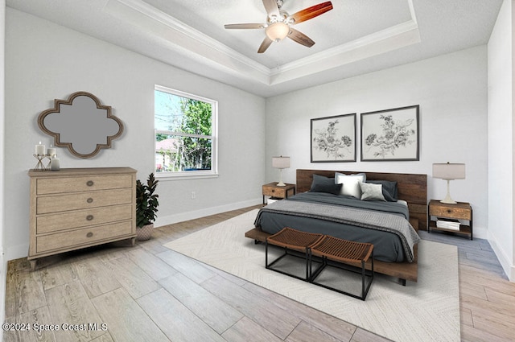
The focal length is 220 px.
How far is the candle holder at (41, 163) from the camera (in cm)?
258.4
